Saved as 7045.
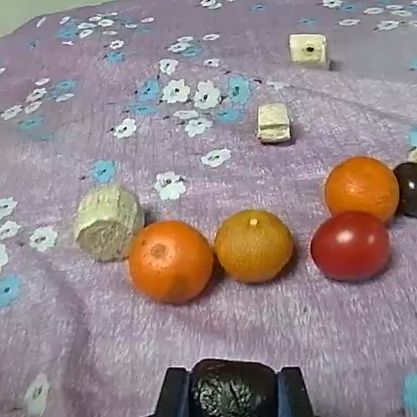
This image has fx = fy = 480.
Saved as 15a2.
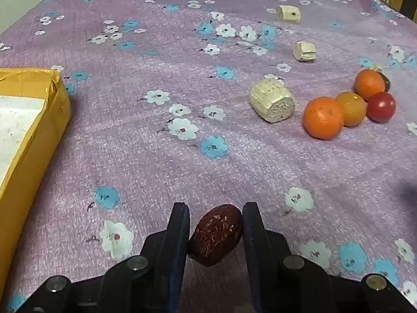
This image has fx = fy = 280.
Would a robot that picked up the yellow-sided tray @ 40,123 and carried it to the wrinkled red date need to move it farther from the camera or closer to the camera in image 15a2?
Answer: closer
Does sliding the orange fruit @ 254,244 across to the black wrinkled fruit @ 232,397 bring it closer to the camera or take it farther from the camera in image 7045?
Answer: closer
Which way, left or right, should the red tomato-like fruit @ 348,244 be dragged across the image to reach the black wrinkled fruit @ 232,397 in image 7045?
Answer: left
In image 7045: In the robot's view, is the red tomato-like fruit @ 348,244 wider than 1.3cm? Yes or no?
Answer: Yes.
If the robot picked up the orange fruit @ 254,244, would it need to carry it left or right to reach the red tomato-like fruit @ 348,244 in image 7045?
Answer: right
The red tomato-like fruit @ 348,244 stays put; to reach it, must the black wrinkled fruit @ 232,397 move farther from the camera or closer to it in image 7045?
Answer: farther
